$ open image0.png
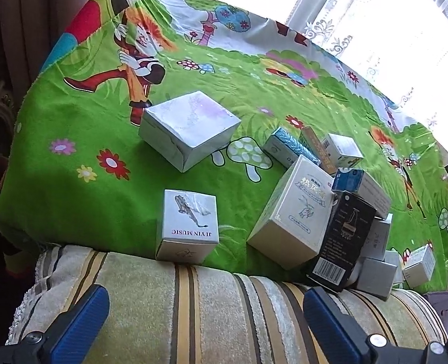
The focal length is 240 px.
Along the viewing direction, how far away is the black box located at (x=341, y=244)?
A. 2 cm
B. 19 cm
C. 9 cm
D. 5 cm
B
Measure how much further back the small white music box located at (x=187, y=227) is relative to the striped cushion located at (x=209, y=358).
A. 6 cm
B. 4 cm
A
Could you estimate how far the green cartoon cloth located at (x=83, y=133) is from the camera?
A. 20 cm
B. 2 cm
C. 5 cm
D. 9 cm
A
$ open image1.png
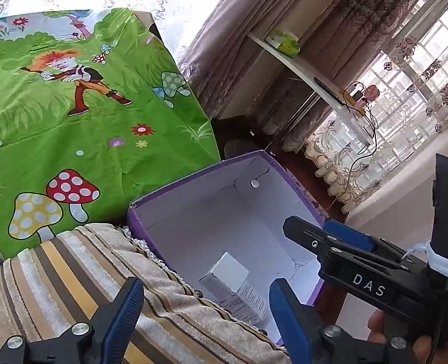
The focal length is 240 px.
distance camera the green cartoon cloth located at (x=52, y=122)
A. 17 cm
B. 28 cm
B
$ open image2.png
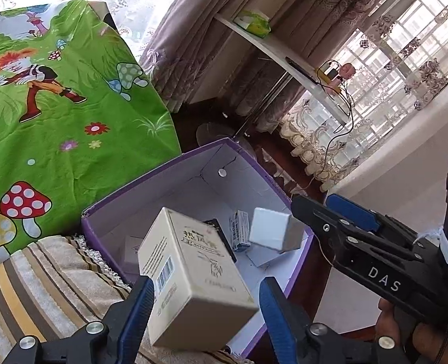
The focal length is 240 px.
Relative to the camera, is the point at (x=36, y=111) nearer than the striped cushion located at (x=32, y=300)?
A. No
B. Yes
A
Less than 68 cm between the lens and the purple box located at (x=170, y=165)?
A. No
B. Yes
B
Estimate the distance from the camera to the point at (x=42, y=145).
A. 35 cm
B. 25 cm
B
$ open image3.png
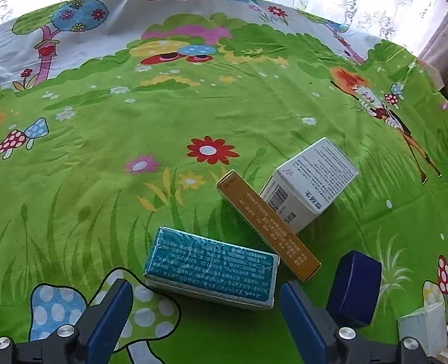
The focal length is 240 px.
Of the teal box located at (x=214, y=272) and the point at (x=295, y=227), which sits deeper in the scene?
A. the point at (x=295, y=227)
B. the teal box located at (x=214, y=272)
A
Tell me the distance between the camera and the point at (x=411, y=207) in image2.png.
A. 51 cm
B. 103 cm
B
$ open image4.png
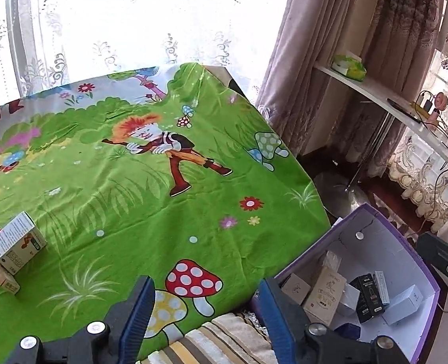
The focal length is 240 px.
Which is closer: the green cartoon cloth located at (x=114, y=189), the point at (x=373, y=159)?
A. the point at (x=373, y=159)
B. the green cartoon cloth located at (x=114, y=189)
B
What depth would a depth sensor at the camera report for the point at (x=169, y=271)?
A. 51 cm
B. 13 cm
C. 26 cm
C
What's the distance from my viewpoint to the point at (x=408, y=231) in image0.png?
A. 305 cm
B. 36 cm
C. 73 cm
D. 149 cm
B
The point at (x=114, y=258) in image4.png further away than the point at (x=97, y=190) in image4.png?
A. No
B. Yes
A
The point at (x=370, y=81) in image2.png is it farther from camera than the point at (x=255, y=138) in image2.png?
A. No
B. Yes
A
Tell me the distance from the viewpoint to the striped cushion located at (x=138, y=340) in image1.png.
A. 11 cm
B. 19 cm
A
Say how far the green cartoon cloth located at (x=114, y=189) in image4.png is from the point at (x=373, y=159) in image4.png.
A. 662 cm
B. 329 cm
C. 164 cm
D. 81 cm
C
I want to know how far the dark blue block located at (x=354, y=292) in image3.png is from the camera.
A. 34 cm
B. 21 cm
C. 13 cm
C
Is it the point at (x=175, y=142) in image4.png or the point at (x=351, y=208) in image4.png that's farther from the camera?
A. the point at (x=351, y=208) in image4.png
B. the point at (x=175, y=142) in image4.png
A
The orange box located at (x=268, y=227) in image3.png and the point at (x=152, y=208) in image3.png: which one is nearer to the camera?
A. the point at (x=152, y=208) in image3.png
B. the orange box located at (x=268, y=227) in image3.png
B
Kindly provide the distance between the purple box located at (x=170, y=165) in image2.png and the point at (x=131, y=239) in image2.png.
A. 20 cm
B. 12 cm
B
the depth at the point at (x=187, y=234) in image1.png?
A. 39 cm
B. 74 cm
A
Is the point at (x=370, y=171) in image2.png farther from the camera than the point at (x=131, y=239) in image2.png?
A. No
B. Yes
B
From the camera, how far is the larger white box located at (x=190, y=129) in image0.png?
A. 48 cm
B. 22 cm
B
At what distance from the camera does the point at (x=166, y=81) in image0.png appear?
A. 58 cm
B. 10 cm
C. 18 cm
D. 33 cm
D
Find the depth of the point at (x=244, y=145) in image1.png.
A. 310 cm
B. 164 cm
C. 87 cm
B
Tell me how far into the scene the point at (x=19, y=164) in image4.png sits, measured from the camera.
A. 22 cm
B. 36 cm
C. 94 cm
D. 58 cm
B
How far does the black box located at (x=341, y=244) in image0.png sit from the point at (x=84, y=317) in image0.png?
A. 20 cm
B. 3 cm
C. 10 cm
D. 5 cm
A
